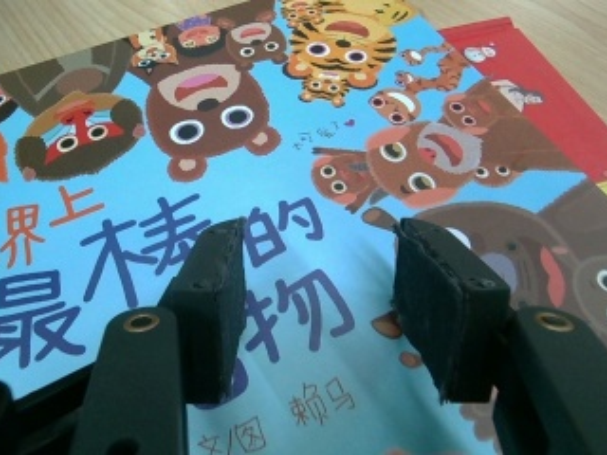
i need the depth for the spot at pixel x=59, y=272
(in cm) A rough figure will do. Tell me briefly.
From where the picture was taken, the spot at pixel x=59, y=272 is about 12 centimeters away.

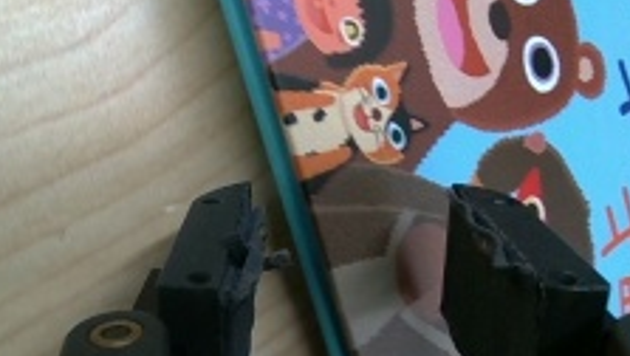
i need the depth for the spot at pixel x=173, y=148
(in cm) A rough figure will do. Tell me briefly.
From where the picture was taken, the spot at pixel x=173, y=148 is about 11 centimeters away.

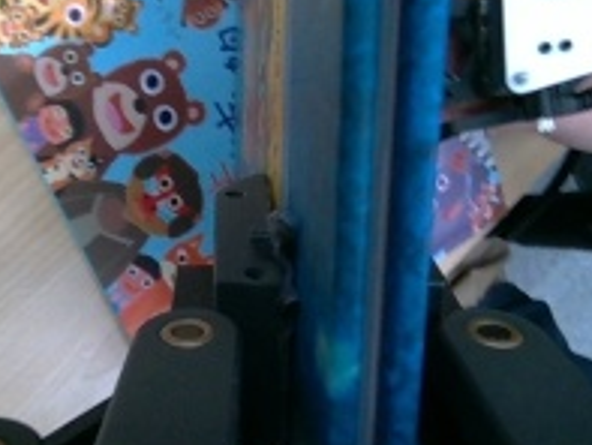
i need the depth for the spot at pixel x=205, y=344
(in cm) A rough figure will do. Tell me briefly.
From where the picture was taken, the spot at pixel x=205, y=344 is about 8 centimeters away.

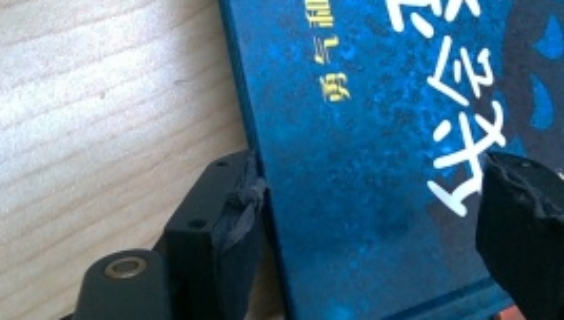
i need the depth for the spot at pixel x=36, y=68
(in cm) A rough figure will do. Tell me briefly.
From where the picture was taken, the spot at pixel x=36, y=68 is about 12 centimeters away.

